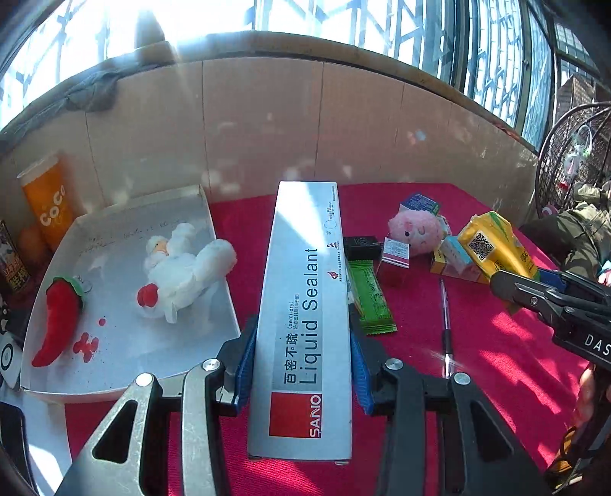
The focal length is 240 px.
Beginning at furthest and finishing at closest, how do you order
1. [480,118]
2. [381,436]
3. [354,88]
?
[480,118] → [354,88] → [381,436]

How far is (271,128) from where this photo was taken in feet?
1.114

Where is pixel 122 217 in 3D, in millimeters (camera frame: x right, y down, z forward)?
(-295, -69, 300)

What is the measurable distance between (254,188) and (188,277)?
0.264 m

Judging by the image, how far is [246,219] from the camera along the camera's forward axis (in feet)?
1.138

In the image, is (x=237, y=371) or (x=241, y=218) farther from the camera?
(x=241, y=218)

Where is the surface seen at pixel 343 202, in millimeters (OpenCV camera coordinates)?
(73, -100, 406)

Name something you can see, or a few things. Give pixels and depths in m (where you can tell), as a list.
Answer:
- long grey Liquid Sealant box [305, 298]: 0.111 m
- white plush duck [183, 267]: 0.179 m
- white tray [114, 366]: 0.150 m
- small red-white box [395, 255]: 0.249 m
- red chili toy [57, 316]
- black box [361, 244]: 0.279 m

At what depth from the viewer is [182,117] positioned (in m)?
0.271

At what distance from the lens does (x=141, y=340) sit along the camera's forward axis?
177 millimetres

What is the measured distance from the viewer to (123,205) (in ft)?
0.980

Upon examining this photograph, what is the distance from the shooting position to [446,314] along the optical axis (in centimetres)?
22.4

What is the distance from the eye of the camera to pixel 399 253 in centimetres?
25.3

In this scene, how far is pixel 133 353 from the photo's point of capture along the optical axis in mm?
165

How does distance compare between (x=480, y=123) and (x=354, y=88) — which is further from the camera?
(x=480, y=123)

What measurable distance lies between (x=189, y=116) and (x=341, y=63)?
11.73 inches

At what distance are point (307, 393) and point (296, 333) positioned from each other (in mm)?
28

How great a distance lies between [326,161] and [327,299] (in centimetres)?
37.1
